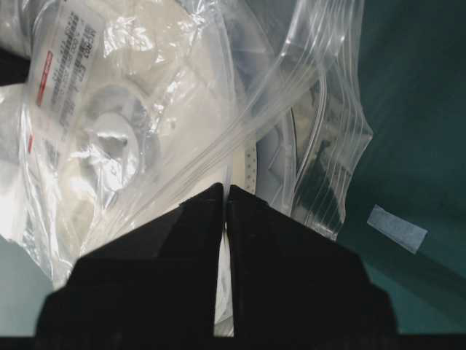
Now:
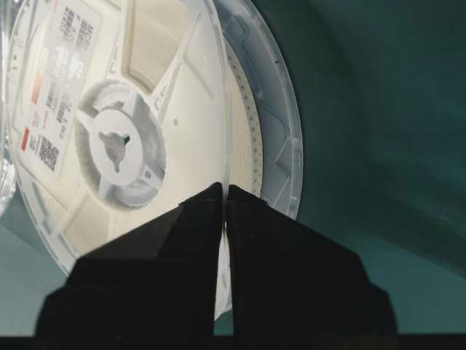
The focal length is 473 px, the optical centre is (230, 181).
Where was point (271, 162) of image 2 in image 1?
moved
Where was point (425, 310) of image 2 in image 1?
out of view
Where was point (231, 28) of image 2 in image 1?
out of view
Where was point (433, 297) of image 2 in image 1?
out of view
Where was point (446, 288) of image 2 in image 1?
out of view
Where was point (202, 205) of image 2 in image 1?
on the gripper
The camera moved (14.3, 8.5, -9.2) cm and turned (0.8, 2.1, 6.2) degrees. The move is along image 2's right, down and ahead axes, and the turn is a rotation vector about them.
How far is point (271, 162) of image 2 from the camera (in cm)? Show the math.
In image 1: it moved, so can't triangulate
Depth by eye ≈ 18.2 cm
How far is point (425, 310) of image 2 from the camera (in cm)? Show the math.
In image 1: out of view, so can't triangulate
Depth by eye ≈ 15.7 cm
